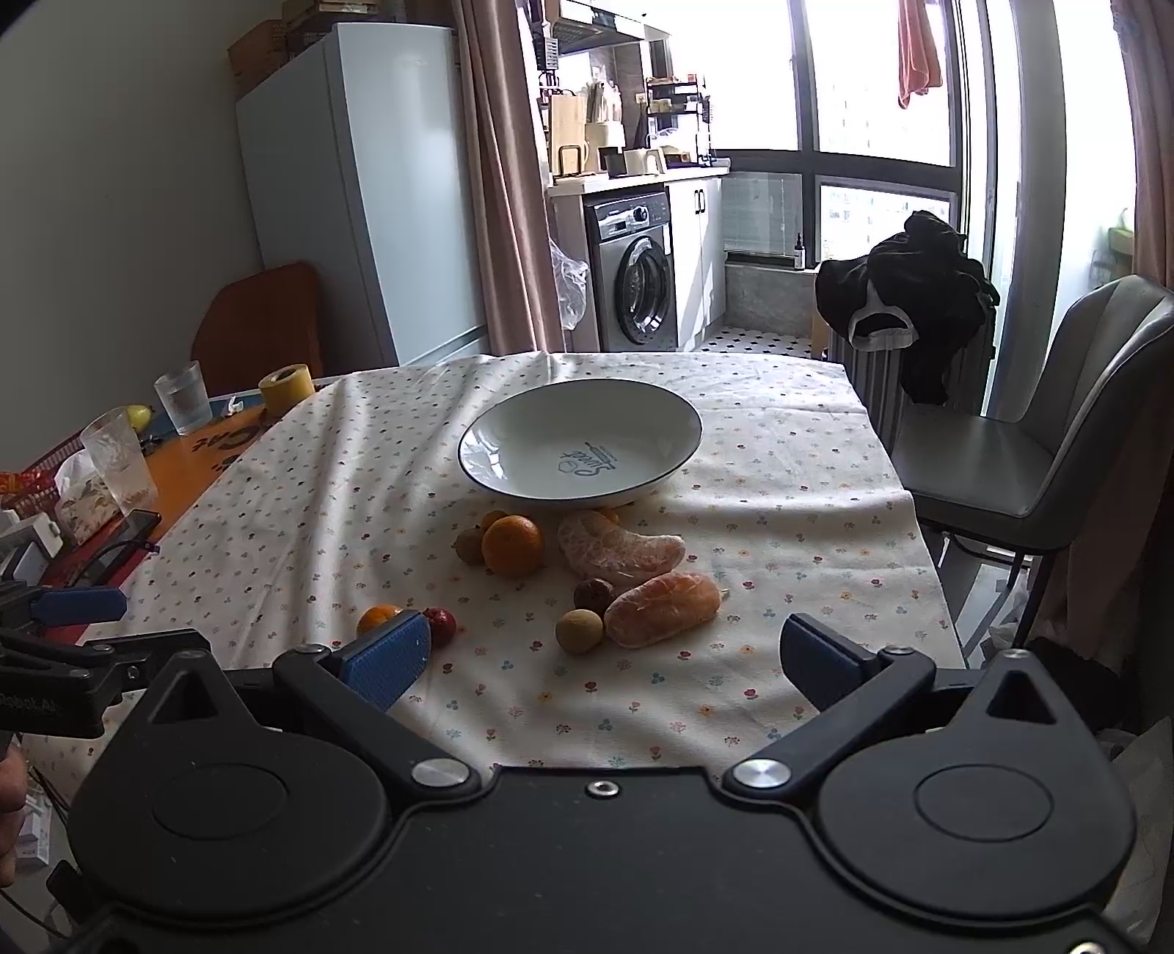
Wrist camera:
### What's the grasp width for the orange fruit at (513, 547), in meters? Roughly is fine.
0.04

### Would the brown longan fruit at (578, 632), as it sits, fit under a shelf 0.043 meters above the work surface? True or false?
true

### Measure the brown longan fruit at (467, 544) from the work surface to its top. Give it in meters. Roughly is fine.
0.02

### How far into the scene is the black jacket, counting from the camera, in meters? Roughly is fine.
1.03

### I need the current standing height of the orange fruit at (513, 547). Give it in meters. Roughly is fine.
0.04

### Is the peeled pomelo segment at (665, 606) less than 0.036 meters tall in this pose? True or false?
true

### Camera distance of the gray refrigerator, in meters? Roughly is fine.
0.93

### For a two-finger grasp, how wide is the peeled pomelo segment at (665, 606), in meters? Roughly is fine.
0.04

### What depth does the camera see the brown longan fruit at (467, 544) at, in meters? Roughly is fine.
0.38

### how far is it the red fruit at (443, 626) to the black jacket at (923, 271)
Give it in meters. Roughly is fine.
1.24

